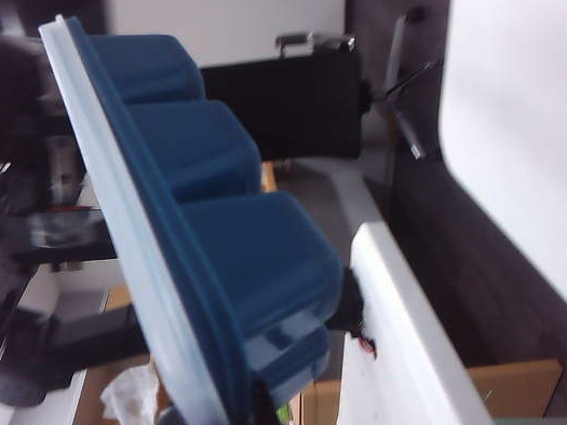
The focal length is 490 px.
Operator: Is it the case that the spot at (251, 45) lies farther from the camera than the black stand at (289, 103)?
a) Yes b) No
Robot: a)
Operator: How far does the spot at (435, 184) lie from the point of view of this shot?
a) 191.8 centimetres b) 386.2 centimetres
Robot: a)
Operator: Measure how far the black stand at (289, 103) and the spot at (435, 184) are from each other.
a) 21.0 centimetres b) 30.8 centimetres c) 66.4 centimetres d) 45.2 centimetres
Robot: c)
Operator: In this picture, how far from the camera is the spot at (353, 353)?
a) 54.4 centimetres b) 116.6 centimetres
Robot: a)
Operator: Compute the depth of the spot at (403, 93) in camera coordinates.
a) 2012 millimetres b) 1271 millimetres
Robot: a)
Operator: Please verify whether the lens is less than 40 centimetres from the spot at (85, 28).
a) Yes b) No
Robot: a)
